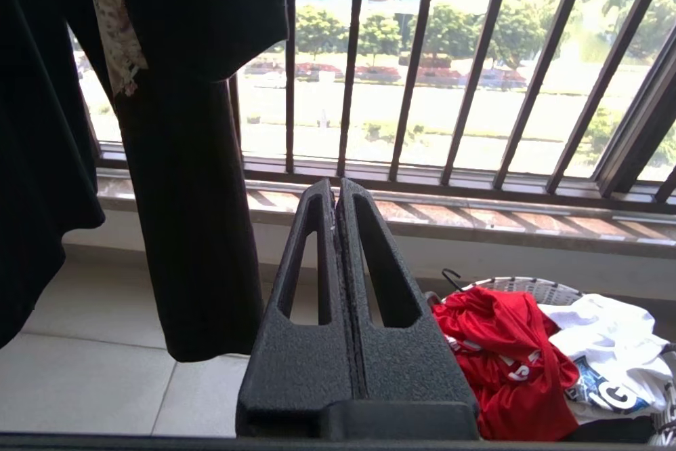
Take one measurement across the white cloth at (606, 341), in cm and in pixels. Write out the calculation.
Physical size ≈ 20.7 cm
Edge pixels: (596, 294), (624, 417)
Size in pixels = √((624 − 596)² + (417 − 294)²) = 126 px
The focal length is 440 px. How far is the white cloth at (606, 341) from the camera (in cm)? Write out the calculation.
Depth = focal length × physical size / size in pixels = 440 × 20.7 / 126 = 72.3 cm
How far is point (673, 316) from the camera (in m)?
1.137
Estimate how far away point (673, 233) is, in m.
1.005
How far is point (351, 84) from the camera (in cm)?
92.5
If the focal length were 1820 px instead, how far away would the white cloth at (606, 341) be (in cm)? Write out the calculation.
Depth = focal length × physical size / size in pixels = 1820 × 20.7 / 126 = 299.0 cm
